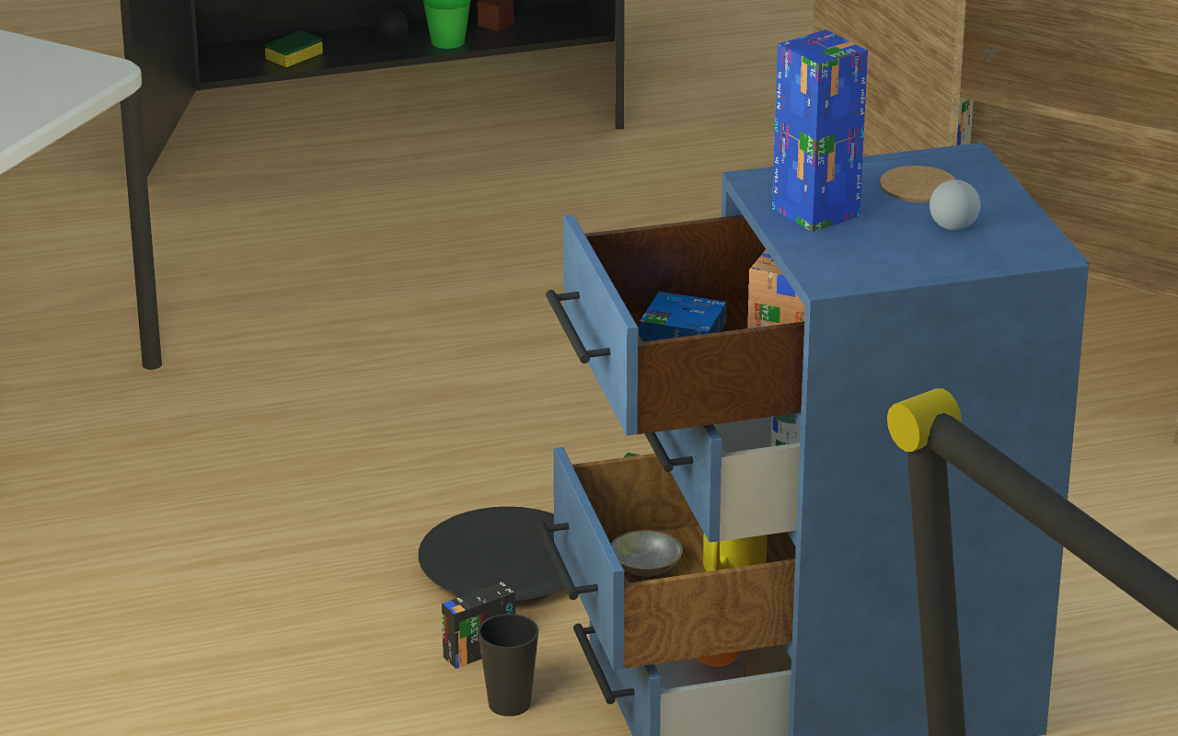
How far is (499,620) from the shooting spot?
11.771ft

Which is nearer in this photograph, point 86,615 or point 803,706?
point 803,706

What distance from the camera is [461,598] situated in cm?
366.4

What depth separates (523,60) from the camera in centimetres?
526.5

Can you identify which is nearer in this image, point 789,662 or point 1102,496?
point 789,662

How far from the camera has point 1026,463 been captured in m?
3.36

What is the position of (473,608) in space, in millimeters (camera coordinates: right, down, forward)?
(-139, 289, 3648)

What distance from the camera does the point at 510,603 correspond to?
12.073ft

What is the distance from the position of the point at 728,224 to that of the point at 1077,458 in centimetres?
87.2

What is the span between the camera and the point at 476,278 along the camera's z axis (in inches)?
179.43

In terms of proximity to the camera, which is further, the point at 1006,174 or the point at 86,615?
the point at 86,615

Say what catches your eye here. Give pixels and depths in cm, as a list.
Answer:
- box [681, 316]: 340.5 cm

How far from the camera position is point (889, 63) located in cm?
437.5

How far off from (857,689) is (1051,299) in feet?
1.69

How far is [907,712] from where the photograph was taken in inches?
137.29

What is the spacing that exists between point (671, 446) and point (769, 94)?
1799 millimetres

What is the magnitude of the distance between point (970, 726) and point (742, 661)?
297mm

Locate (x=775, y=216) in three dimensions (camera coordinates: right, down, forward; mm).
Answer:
(206, -167, 3356)
